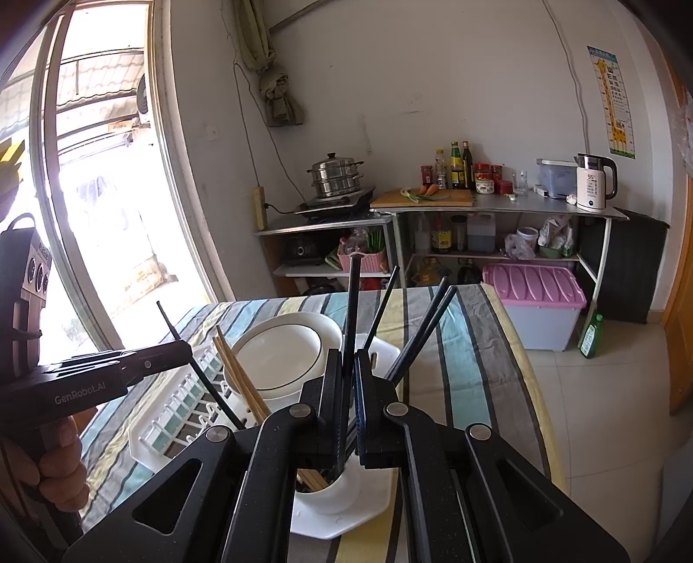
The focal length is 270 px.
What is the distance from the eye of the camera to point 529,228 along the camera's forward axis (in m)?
1.171

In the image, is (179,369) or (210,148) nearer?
(179,369)

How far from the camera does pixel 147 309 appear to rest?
260.2cm

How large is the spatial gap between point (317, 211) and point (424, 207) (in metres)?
0.497

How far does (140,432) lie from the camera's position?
0.278 m

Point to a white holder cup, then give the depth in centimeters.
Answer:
(334,490), 16.5 centimeters

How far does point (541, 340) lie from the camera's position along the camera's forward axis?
40.27 inches

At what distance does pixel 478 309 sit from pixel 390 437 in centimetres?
41.2

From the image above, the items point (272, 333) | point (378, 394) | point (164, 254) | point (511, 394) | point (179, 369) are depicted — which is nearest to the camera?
point (378, 394)

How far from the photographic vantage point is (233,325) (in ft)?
1.760

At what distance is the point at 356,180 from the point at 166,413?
4.163 feet

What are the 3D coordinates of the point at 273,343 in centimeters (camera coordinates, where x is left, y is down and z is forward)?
(9.6, 7.2, 34.9)

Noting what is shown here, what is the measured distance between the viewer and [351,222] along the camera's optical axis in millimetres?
1125

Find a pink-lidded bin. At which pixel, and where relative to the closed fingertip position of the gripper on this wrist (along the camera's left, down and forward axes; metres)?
(533, 299), offset (-0.833, 0.003, 0.835)

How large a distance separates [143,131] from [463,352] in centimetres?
327.5

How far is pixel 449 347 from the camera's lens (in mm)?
363

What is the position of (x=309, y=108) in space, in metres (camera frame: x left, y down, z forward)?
(0.213, -1.123, 1.354)

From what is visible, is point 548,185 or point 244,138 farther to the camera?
point 244,138

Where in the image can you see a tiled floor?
(607, 390)

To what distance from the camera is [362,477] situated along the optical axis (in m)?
0.208
